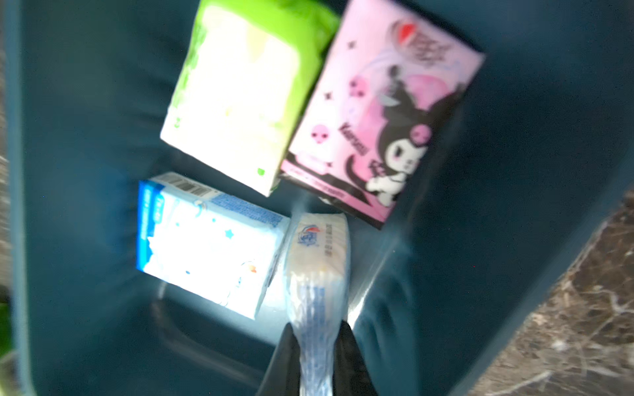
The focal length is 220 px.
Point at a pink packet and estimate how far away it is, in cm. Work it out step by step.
Pixel: (399, 70)
Edge pixels: (320, 77), (431, 142)
Size in the image = √((431 − 320)² + (142 − 77)²) = 129 px
Real size ≈ 4.8 cm
Depth = focal length × real size ÷ size in the image = 220 × 4.8 ÷ 129 = 8.2 cm
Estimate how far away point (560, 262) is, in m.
0.062
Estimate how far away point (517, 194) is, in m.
0.078
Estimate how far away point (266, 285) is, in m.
0.123
